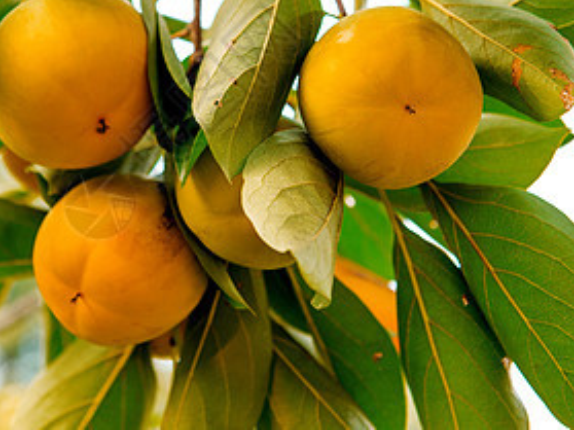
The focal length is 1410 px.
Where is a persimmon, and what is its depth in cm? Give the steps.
Location: (389, 97)
Edges: (315, 44), (463, 151)
Apparent size = sqrt((463 - 315)^2 + (151 - 44)^2) = 183 px
Real size ≈ 6.7 cm
Depth = focal length * real size / apparent size = 1410 * 6.7 / 183 = 51.6 cm
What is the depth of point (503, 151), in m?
0.614
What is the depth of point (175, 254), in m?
0.567
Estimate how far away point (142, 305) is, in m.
0.566
